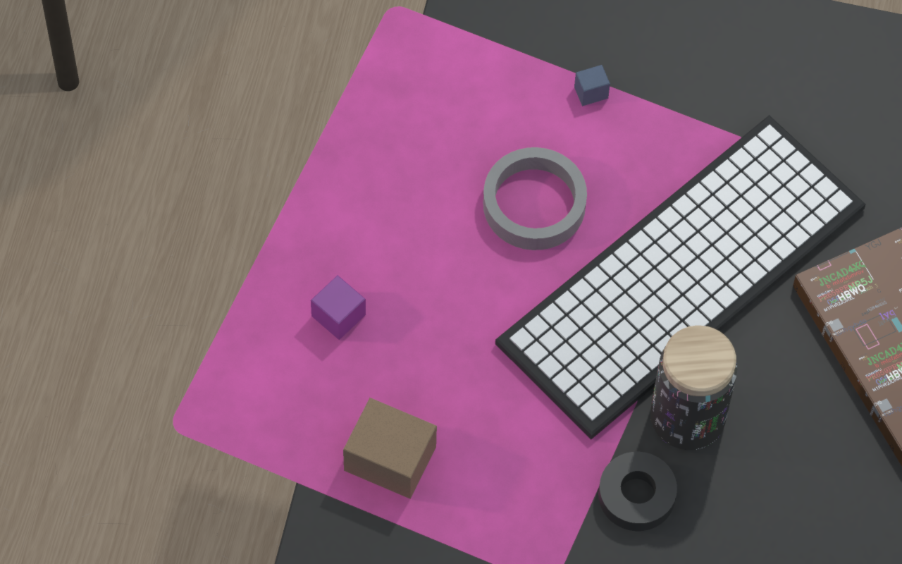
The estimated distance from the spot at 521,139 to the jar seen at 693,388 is 0.37 metres.
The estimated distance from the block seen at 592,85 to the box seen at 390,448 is 0.43 metres.
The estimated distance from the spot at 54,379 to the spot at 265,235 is 0.33 metres.
